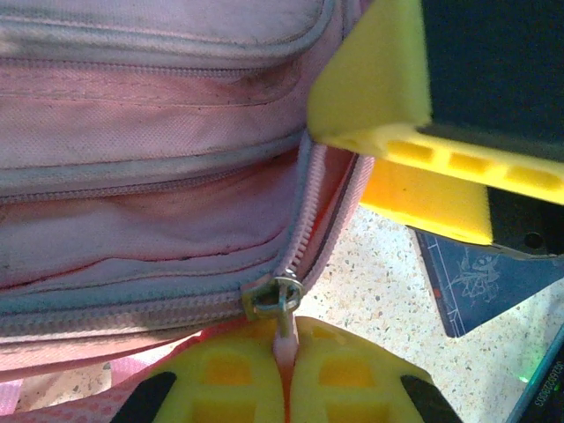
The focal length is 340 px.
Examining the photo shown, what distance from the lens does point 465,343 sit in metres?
0.256

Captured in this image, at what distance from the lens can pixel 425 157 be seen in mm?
68

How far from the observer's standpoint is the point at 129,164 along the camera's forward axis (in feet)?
0.312

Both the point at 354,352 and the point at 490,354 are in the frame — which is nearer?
the point at 354,352

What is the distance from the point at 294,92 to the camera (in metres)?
0.114

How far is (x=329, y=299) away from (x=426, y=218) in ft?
0.307

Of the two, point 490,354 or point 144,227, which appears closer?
point 144,227

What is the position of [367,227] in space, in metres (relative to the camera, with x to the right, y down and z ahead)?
(0.057, 0.011, 0.229)

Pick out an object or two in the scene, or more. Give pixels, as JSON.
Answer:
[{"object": "bag", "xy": [150, 176]}]

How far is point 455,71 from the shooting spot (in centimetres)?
5.5

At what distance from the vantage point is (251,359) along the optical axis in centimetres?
6.9

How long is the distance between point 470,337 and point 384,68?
0.263 metres

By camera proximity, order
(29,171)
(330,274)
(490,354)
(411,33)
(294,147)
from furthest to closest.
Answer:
(490,354) → (330,274) → (294,147) → (29,171) → (411,33)

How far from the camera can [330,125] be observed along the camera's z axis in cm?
8.0

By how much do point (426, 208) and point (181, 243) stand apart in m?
0.097

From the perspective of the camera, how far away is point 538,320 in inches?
11.61

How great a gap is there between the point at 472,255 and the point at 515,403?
129mm

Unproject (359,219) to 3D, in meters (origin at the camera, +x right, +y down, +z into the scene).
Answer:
(0.052, 0.006, 0.227)
